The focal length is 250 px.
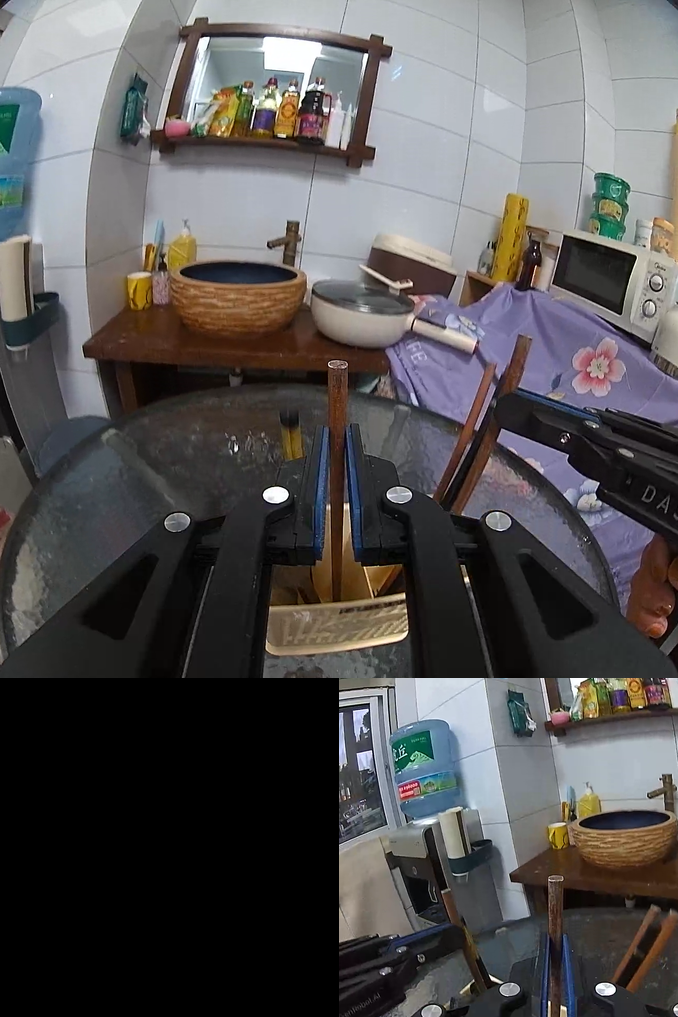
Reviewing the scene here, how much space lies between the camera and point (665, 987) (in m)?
0.301

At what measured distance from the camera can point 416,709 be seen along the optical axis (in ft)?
3.769

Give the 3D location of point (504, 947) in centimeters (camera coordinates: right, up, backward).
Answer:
(-1.4, -21.9, -53.2)

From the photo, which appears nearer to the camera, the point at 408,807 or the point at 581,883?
the point at 581,883

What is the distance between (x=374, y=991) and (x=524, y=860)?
37.94 inches

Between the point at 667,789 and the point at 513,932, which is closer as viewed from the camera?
the point at 513,932

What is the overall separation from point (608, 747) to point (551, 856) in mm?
553

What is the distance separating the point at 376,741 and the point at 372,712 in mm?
159

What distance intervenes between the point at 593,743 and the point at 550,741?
0.226 metres

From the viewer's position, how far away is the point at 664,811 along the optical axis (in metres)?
0.826

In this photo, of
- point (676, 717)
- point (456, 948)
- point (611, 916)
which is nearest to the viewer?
point (456, 948)

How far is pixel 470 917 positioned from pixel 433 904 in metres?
0.189

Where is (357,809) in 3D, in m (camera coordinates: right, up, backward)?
(-0.717, 0.191, -1.037)

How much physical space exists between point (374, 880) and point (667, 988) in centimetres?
113.8

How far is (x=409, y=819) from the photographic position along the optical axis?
1.198m

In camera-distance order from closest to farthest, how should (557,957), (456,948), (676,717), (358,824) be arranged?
1. (557,957)
2. (456,948)
3. (676,717)
4. (358,824)

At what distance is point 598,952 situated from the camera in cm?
43.5

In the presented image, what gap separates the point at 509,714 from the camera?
951 millimetres

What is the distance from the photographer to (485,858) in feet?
3.221

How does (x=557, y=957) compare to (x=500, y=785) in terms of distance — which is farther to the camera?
(x=500, y=785)

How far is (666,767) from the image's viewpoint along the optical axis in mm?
874

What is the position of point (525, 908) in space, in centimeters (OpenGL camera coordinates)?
(7.0, -26.3, -107.9)

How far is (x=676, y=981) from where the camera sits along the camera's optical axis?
302 millimetres
